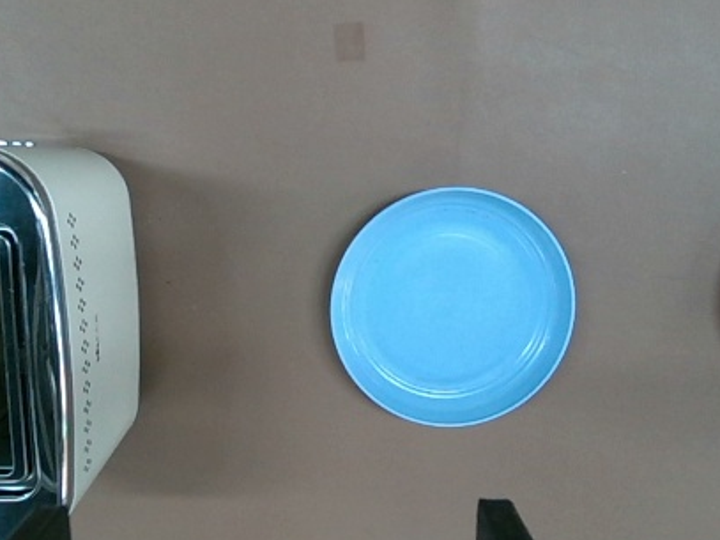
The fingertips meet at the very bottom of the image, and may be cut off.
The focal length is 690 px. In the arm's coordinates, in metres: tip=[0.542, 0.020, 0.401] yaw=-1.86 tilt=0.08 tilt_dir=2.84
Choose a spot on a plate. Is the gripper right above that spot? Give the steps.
Plate: at (451, 314)
Where the gripper would land: (310, 253)
Gap right in the image ≈ 0.117 m
Gap up in the image ≈ -0.053 m
Image right, in the arm's axes = (cos(yaw), sin(yaw)) = (cos(-1.86), sin(-1.86)) = (-0.285, -0.958)
Image up, in the arm's axes = (-sin(yaw), cos(yaw)) = (0.958, -0.285)
Move = gap right * image right + gap up * image up = 0.117 * (-0.285, -0.958) + (-0.053) * (0.958, -0.285) = (-0.084, -0.097) m
Goal = tip + move = (0.542, 0.020) + (-0.084, -0.097) = (0.458, -0.077) m
Distance to move = sqrt((-0.084)^2 + (-0.097)^2) = 0.128 m
Lined up (within 0.02 m)? 0.128 >= 0.02, so no
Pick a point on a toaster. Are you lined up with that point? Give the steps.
Toaster: at (7, 234)
Where the gripper would land: (310, 253)
Gap right in the image ≈ -0.164 m
Gap up in the image ≈ 0.042 m
Image right, in the arm's axes = (cos(yaw), sin(yaw)) = (cos(-1.86), sin(-1.86)) = (-0.285, -0.958)
Image up, in the arm's axes = (-sin(yaw), cos(yaw)) = (0.958, -0.285)
Move = gap right * image right + gap up * image up = -0.164 * (-0.285, -0.958) + 0.042 * (0.958, -0.285) = (0.087, 0.145) m
Goal = tip + move = (0.542, 0.020) + (0.087, 0.145) = (0.629, 0.165) m
Distance to move = sqrt(0.087^2 + 0.145^2) = 0.169 m
Lined up (within 0.02 m)? 0.169 >= 0.02, so no
